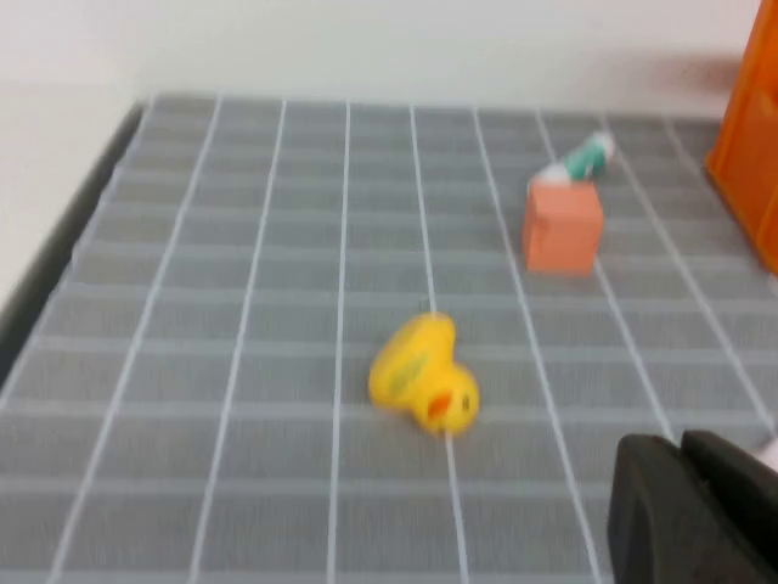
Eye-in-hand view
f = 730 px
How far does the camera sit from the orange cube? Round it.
16 inches
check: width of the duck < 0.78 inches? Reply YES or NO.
NO
